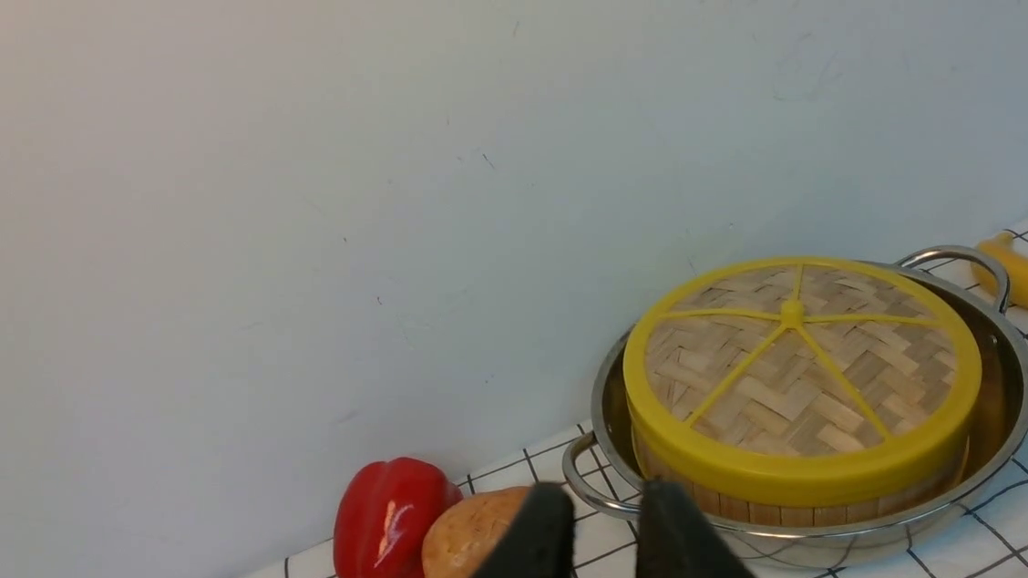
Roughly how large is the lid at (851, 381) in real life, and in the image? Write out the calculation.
Actual size ≈ 20.8 cm
Endpoints: (626, 381), (979, 381)
Size in pixels = 979 - 626 = 353 px
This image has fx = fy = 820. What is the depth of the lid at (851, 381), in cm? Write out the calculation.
Depth = focal length × actual size / size in pixels = 820 × 20.8 / 353 = 48.3 cm
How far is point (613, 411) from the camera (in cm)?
55.1
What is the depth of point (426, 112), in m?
0.502
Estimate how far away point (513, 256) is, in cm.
57.0
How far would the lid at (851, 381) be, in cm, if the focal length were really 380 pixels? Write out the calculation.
Depth = focal length × actual size / size in pixels = 380 × 20.8 / 353 = 22.4 cm
